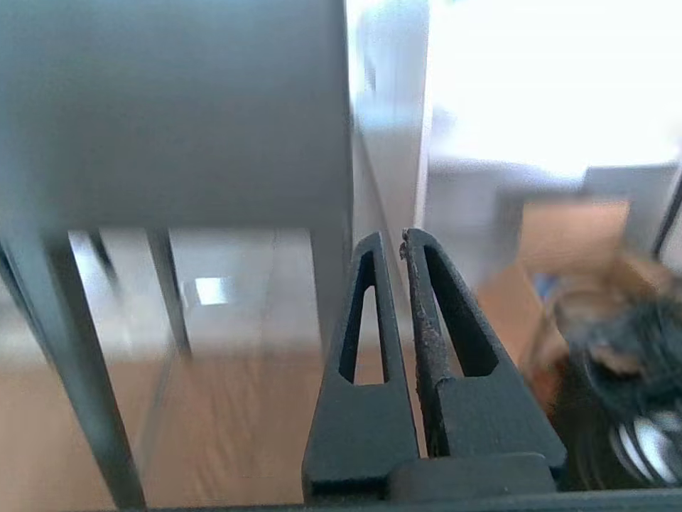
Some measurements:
Q1. what is distance of the grey stool near (136,121) to the camera
A. 439 mm B. 960 mm
A1. A.

Q2. what is distance of the surface at (580,350) to the camera
A. 732 mm B. 446 mm
A2. A.

Q3. what is distance of the surface at (177,198) to the camera
A. 678 mm B. 478 mm
A3. B.

Q4. what is distance of the surface at (194,439) to the camera
A. 919 mm B. 2776 mm C. 1328 mm D. 1920 mm
A4. A.

Q5. what is distance of the surface at (648,105) to the camera
A. 875 mm B. 605 mm
A5. A.

Q6. what is distance of the surface at (32,260) to the camera
A. 524 mm B. 760 mm C. 1596 mm D. 1101 mm
A6. A.

Q7. The surface at (492,91) vs the surface at (593,450): is the first one farther from the camera?
A. Yes B. No
A7. A.

